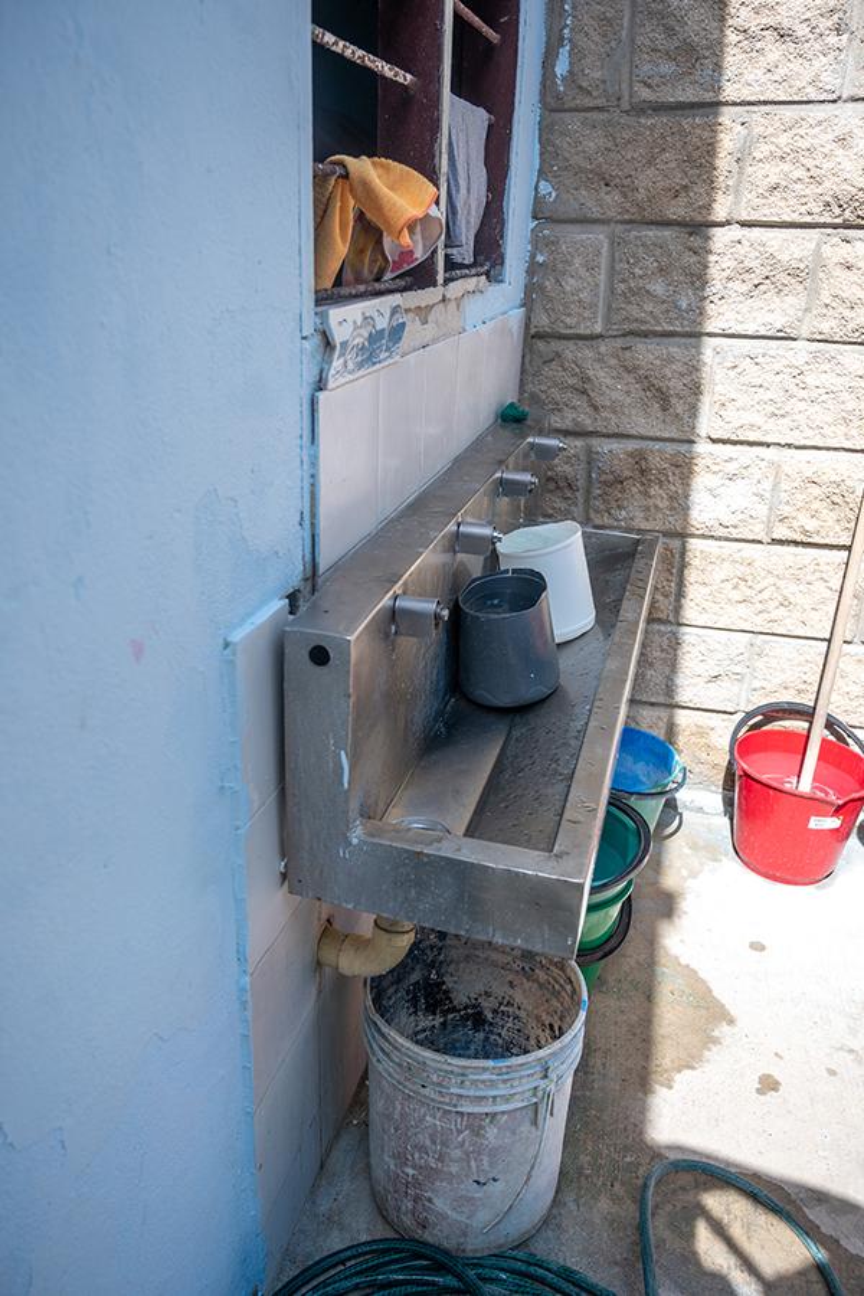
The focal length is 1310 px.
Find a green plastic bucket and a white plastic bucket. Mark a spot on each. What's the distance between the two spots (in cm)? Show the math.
Green plastic bucket: pixel (614, 870), depth: about 230.0 cm
White plastic bucket: pixel (471, 1087), depth: about 171.8 cm
Gap in the image plane: about 32.6 cm
Depth gap = 230.0 - 171.8 = 58.2 cm
Total distance = sqrt(gap in the image plane^2 + depth gap^2) = sqrt(32.6^2 + 58.2^2) = 66.7 cm
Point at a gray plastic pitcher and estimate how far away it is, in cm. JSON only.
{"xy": [507, 640], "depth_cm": 187.1}
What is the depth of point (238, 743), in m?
1.483
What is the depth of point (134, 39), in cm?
119.7
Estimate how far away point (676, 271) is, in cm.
246.3
